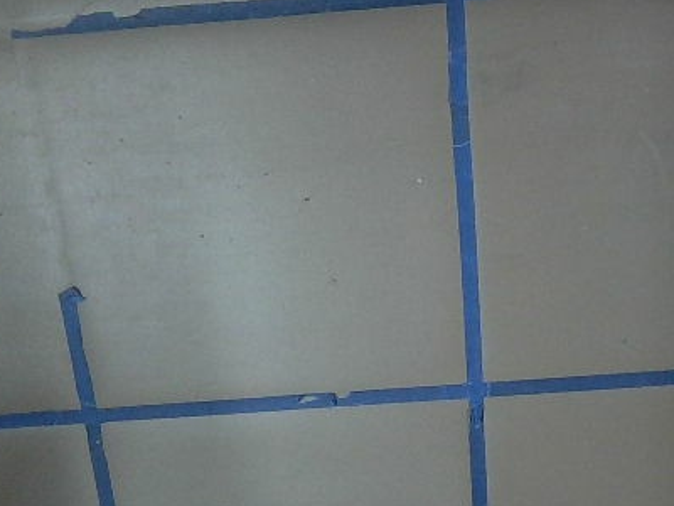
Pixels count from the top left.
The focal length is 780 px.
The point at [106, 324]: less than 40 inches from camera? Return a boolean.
true
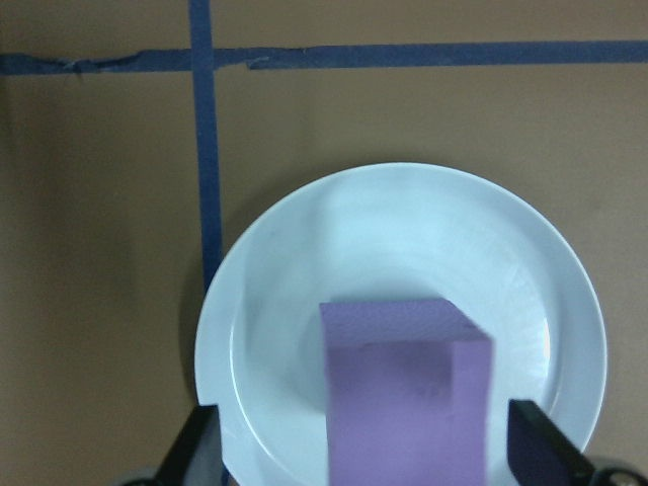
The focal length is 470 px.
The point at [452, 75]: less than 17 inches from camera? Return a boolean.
true
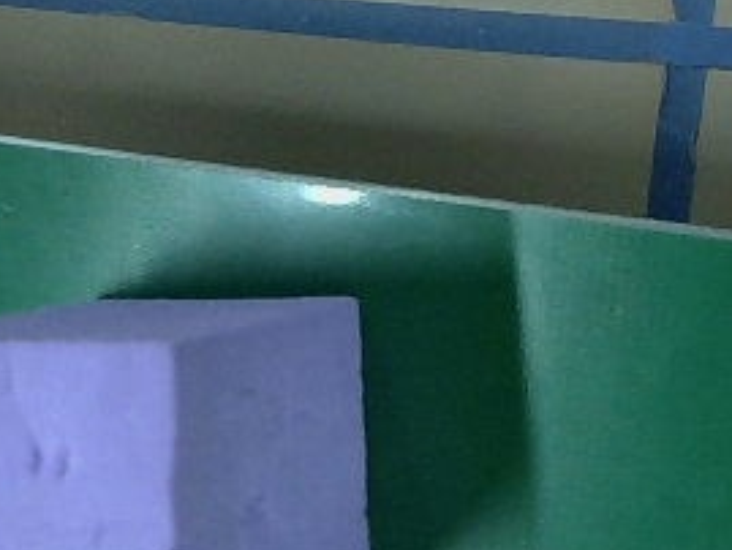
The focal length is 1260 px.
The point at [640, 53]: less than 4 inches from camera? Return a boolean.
false
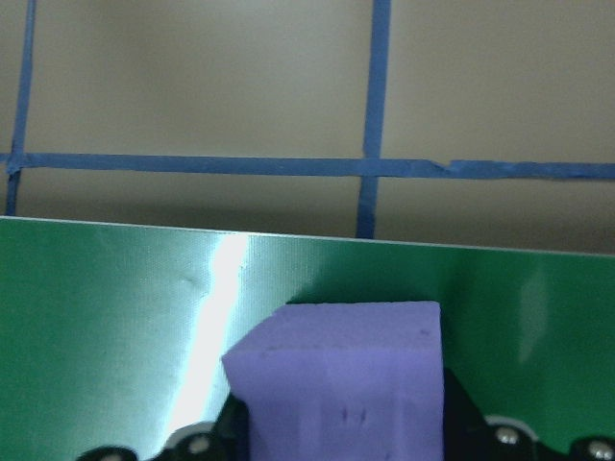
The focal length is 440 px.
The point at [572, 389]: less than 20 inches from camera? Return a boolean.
true
